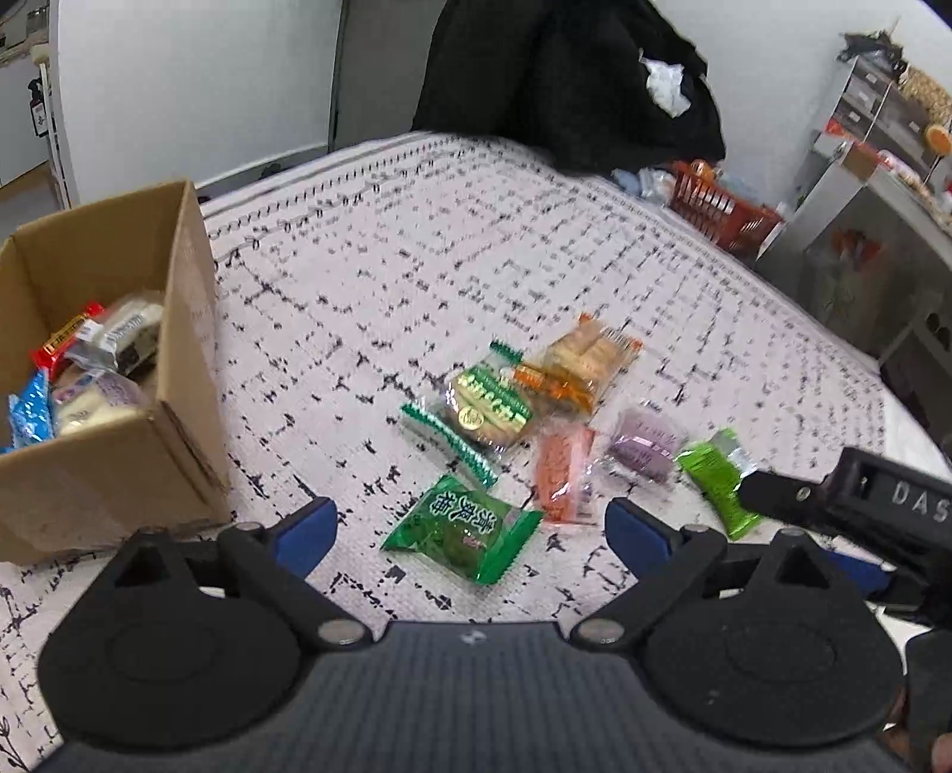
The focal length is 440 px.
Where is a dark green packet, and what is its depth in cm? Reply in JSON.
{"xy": [462, 530], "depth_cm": 17.5}
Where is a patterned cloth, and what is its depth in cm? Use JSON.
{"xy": [536, 238], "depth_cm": 37.8}
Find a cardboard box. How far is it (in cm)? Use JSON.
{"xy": [185, 369], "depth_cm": 14.9}
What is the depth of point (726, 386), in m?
0.300
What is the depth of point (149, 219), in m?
0.215
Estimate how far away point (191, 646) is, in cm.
4.8
